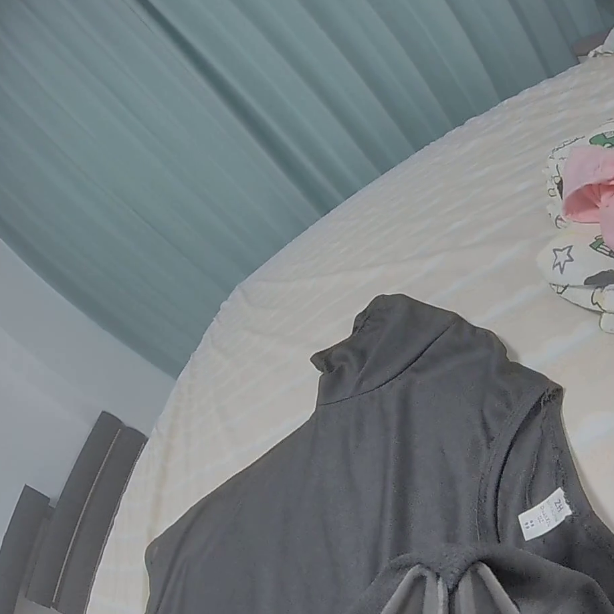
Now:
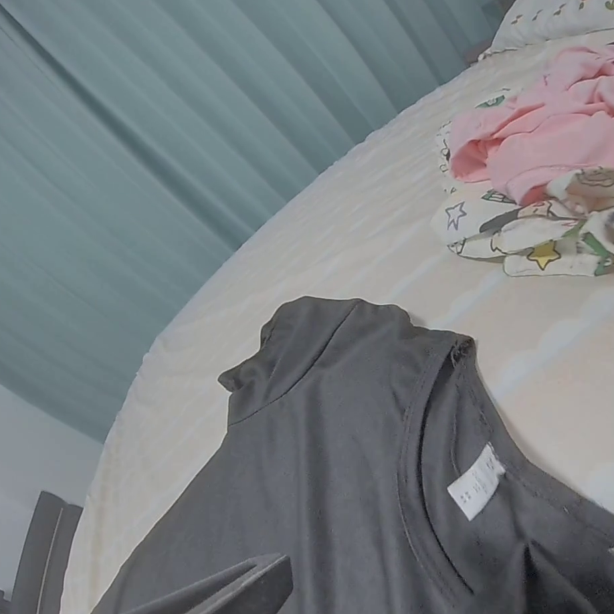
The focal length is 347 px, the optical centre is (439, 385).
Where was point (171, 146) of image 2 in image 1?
[269, 104]
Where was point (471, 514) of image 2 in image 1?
[528, 537]
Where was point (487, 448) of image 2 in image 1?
[558, 490]
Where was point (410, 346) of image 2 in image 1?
[506, 383]
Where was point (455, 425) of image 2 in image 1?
[534, 462]
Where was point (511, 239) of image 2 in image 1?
[612, 299]
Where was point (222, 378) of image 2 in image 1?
[314, 357]
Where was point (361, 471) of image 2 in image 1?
[445, 481]
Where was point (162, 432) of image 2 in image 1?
[241, 387]
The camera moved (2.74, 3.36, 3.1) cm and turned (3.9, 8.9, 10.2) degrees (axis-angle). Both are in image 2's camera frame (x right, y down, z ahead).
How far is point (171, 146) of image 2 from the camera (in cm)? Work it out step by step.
Same point in image 1: (269, 104)
Lens distortion: too large to triangulate
Depth ≈ 97.0 cm
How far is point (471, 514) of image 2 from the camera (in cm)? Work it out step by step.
Same point in image 1: (528, 537)
Lens distortion: too large to triangulate
Depth ≈ 15.3 cm
